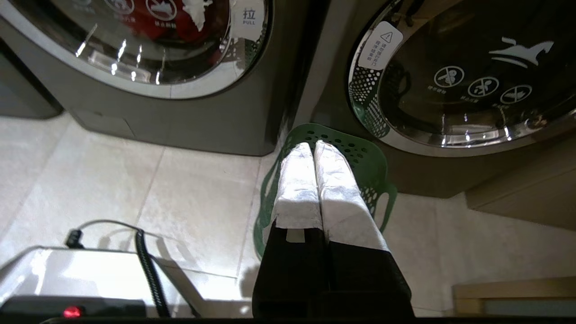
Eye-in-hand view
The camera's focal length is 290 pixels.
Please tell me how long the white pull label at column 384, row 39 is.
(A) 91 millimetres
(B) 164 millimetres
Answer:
A
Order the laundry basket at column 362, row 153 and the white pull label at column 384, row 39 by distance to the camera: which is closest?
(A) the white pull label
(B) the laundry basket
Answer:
A
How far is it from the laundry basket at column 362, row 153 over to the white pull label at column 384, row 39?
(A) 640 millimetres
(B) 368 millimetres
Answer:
B
